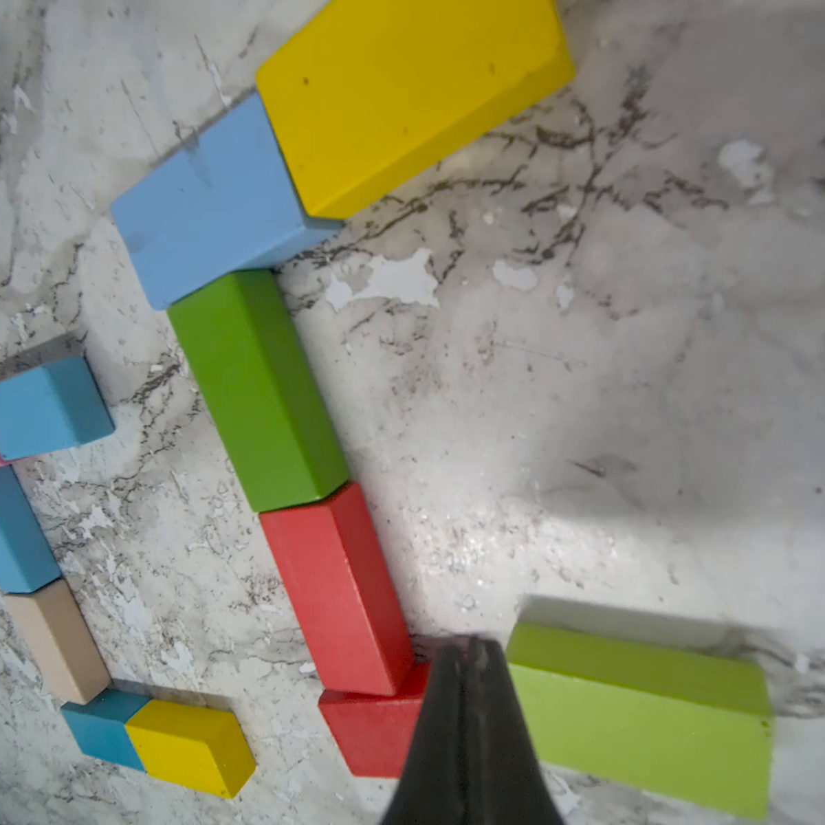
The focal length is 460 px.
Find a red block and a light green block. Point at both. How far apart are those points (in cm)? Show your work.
Red block: at (322, 537), depth ~ 13.1 cm
Light green block: at (652, 717), depth ~ 10.8 cm
Difference across the image ~ 9.0 cm
Depth difference = 13.1 - 10.8 = 2.3 cm
Distance = sqrt(difference across the image**2 + depth difference**2) = sqrt(9.0**2 + 2.3**2) = 9.3 cm
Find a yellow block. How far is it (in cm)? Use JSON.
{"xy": [394, 78], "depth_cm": 8.8}
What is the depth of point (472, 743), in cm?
7.0
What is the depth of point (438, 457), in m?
0.127
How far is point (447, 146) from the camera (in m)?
0.097
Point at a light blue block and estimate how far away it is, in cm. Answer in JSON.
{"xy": [212, 216], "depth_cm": 11.4}
